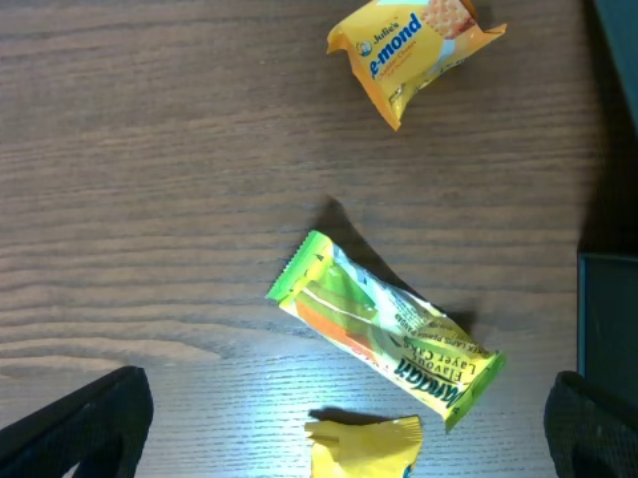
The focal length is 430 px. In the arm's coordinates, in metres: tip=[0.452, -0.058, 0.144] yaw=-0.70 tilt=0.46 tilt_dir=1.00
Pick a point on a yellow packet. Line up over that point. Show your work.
Yellow packet: at (358, 450)
Where the gripper would land: (358, 305)
Error right in the image ≈ 0.000 m
Error up in the image ≈ -0.079 m
Image right, in the arm's axes = (cos(yaw), sin(yaw)) = (cos(-0.70), sin(-0.70)) = (0.765, -0.644)
Image up, in the arm's axes = (-sin(yaw), cos(yaw)) = (0.644, 0.765)
Move = error right · image right + error up · image up = 0.000 · (0.765, -0.644) + (-0.079) · (0.644, 0.765) = (-0.051, -0.060) m
Goal = tip + move = (0.452, -0.058) + (-0.051, -0.060) = (0.401, -0.118) m
Length of the move = √((-0.051)² + (-0.060)²) = 0.079 m
Lined up before the move (within 0.02 m)? 0.079 ≥ 0.02, so no
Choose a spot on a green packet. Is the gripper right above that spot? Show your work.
Green packet: at (382, 324)
Where the gripper would land: (358, 305)
Error right in the image ≈ 0.012 m
Error up in the image ≈ -0.011 m
Image right, in the arm's axes = (cos(yaw), sin(yaw)) = (cos(-0.70), sin(-0.70)) = (0.765, -0.644)
Image up, in the arm's axes = (-sin(yaw), cos(yaw)) = (0.644, 0.765)
Move = error right · image right + error up · image up = 0.012 · (0.765, -0.644) + (-0.011) · (0.644, 0.765) = (0.002, -0.016) m
Goal = tip + move = (0.452, -0.058) + (0.002, -0.016) = (0.454, -0.074) m
Length of the move = √(0.002² + (-0.016)²) = 0.016 m
Lined up (within 0.02 m)? 0.016 < 0.02, so yes
